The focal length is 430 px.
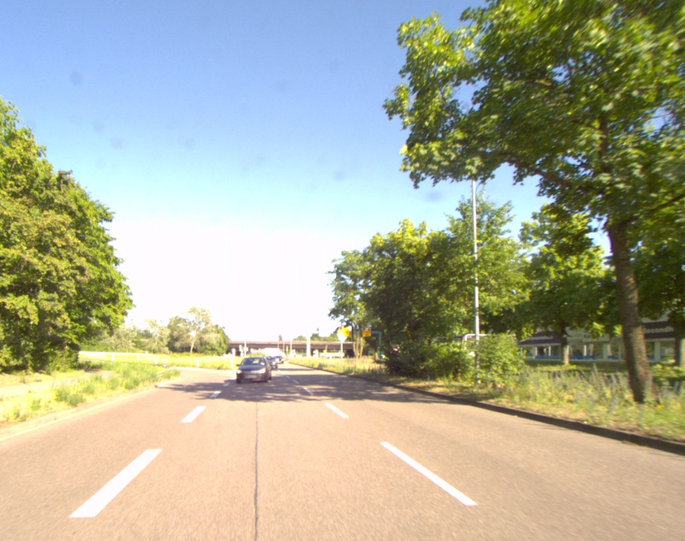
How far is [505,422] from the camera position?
9.76 meters

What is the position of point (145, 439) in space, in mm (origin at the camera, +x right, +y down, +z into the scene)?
(-3938, 3323, 7621)

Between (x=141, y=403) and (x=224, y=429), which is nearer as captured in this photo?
(x=224, y=429)

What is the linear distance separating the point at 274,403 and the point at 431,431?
580cm

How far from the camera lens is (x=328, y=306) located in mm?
36067

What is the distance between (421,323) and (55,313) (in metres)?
16.2

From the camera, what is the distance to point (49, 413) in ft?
31.2

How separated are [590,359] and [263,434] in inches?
2037

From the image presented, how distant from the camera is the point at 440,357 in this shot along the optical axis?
21.0 m

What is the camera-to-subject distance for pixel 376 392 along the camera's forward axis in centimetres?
1669

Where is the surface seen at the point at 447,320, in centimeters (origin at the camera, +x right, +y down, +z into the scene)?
(405, 209, 1837)

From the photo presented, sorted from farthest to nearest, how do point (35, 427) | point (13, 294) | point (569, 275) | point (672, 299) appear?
point (569, 275)
point (672, 299)
point (13, 294)
point (35, 427)

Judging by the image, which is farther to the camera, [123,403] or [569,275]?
[569,275]

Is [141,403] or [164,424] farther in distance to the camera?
[141,403]

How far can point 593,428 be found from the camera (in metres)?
8.39

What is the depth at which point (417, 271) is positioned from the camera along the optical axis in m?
21.2

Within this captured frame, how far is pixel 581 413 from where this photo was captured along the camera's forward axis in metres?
9.32

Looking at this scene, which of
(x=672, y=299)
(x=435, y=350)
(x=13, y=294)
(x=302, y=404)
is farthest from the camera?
(x=672, y=299)

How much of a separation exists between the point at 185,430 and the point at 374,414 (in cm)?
485

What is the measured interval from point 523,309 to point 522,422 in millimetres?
33269

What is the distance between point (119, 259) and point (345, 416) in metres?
20.8

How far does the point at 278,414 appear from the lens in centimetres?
1098

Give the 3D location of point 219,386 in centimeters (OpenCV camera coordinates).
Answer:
(-647, 592, 2115)
